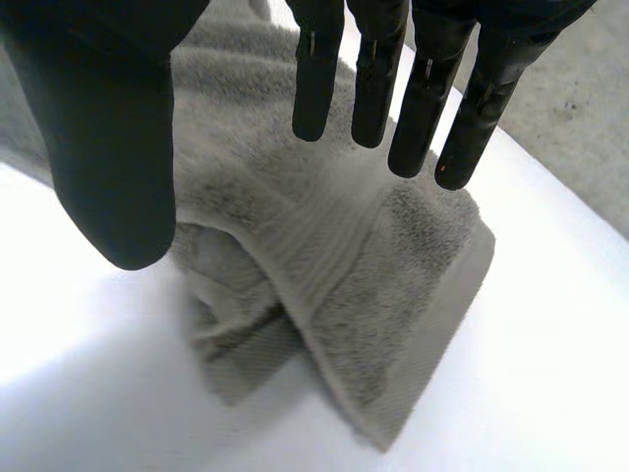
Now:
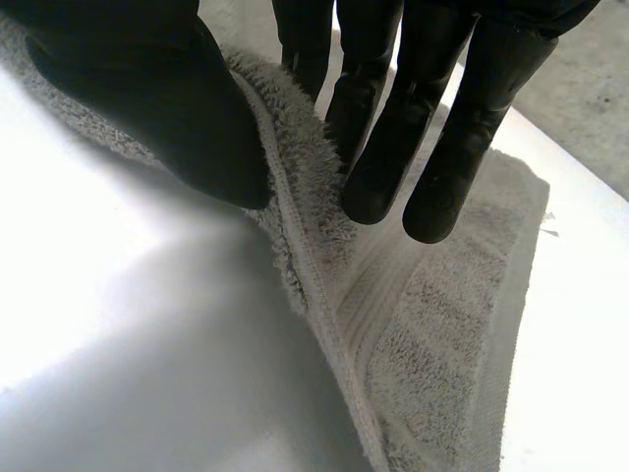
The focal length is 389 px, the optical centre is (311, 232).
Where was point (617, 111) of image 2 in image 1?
[584, 118]
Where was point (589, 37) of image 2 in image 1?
[557, 44]
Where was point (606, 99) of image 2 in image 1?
[573, 106]
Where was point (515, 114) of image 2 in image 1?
hidden
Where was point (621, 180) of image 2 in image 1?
[587, 189]
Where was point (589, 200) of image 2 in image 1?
[552, 208]
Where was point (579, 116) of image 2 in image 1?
[547, 123]
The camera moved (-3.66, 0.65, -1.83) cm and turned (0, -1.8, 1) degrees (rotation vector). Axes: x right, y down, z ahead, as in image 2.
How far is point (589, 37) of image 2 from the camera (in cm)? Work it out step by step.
Same point in image 1: (557, 44)
Lens distortion: small
Without the rotation = (557, 44) rotated by (0, 1.8, -1) degrees = (571, 36)
Parallax in x = 571 - 589 = -18 px
Pixels from centre = 571 - 311 = 260 px
Depth = (focal length * move right - pixels from centre * move ahead) / parallax = (389 * (-3.66) - 260 * (-1.83)) / (-18) = (-1423.74 - (-475.8)) / (-18) = -947.94 / (-18) = 52.7 cm
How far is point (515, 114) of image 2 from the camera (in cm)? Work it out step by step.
Same point in image 1: hidden, so can't triangulate
Depth: about 57.7 cm
